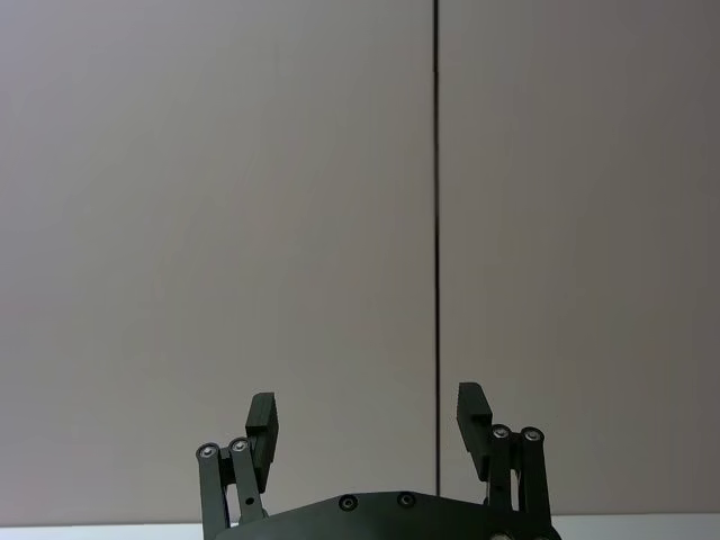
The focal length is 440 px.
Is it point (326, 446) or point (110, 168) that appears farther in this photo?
point (326, 446)

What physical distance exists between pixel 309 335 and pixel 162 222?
0.521ft

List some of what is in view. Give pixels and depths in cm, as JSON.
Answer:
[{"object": "panelled wall", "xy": [226, 225], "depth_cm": 36.9}]

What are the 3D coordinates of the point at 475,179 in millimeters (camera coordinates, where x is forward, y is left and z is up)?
(350, -94, 72)

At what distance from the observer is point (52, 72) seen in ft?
1.103

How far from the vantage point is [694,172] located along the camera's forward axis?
339 mm

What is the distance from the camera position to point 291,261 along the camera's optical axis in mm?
377

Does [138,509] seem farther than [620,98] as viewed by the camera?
Yes

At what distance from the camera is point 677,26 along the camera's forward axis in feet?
1.014

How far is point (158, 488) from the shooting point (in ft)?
1.503

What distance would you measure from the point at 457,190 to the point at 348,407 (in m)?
0.223

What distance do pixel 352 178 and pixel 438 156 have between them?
0.226ft

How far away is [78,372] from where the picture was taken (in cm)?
41.9

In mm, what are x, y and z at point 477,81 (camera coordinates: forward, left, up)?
(328, -90, 141)

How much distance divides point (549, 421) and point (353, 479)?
19.9cm

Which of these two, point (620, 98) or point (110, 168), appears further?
point (110, 168)

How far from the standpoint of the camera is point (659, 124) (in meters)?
0.329

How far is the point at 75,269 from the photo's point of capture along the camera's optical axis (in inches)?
15.21
